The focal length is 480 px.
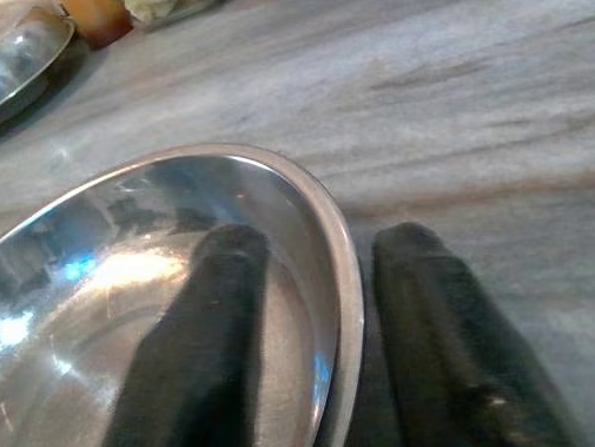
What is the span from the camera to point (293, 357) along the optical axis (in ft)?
0.395

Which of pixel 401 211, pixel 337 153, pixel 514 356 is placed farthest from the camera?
pixel 337 153

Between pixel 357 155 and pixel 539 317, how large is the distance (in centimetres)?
8.1

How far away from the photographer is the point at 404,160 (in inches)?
5.82

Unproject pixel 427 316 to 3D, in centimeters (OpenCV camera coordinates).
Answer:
(1.9, 1.4, 7.1)

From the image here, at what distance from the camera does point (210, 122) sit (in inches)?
8.88

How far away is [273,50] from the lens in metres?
0.252

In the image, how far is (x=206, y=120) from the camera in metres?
0.229

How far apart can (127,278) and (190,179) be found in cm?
4.5

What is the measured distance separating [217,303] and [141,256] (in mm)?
118

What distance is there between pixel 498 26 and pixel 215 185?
0.391 ft

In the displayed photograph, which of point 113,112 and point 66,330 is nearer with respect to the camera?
point 66,330

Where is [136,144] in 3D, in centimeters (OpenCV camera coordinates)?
(-8.5, -4.2, 25.5)

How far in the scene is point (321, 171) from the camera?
0.161 metres

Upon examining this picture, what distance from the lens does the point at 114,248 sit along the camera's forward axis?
18.4 cm

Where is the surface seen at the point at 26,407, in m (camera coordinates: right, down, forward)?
(-0.091, 0.062, 0.160)

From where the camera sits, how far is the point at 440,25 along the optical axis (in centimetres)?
19.7

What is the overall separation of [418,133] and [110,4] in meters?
0.349

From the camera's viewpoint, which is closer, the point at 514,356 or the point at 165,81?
the point at 514,356

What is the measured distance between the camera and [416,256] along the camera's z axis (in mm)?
88

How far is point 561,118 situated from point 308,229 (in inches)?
3.01

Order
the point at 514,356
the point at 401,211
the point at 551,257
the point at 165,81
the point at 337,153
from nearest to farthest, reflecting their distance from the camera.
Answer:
the point at 514,356 → the point at 551,257 → the point at 401,211 → the point at 337,153 → the point at 165,81

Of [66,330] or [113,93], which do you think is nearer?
[66,330]
